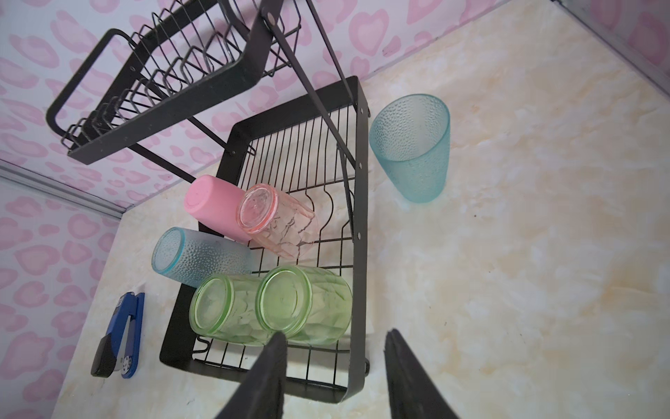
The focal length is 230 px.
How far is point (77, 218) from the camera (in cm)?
69.4
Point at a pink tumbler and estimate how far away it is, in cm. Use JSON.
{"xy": [213, 198], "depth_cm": 32.9}
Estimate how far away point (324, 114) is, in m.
0.244
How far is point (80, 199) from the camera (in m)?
0.691
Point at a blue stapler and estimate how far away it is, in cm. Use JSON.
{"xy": [124, 330], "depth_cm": 46.0}
